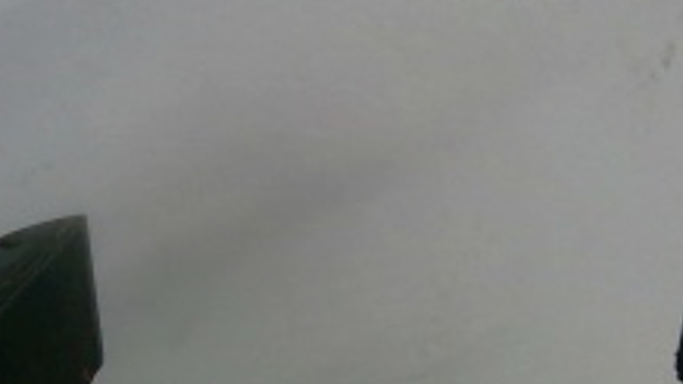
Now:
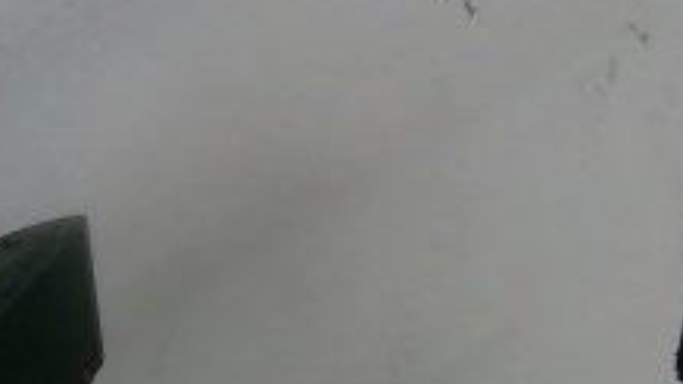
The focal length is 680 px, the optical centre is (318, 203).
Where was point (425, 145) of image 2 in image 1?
[473, 121]
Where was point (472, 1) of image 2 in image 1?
out of view
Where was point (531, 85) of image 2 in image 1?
[585, 67]
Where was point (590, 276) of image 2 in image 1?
[631, 269]
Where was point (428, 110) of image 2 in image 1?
[479, 86]
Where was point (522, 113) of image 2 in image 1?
[574, 95]
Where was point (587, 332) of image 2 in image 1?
[624, 327]
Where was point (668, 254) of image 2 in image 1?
out of view
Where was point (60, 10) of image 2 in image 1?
out of view
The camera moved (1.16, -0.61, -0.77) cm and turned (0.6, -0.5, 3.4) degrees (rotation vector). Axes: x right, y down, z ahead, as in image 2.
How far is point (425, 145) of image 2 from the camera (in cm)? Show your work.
Match in image 1: (473, 121)
Lens distortion: small
With the camera's turn undone = (473, 121) rotated by (-0.6, 0.5, -3.4) degrees = (474, 119)
Parallax in x = 474 - 425 = 49 px
Pixels from centre = 474 - 318 = 156 px
Depth = (focal length * move right - pixels from centre * move ahead) / parallax = (680 * 1.16 - 156 * (-0.77)) / 49 = (788.8 - (-120.12)) / 49 = 908.92 / 49 = 18.5 cm
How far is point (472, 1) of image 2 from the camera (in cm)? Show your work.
Match in image 1: out of view, so can't triangulate
Depth by eye ≈ 18.3 cm
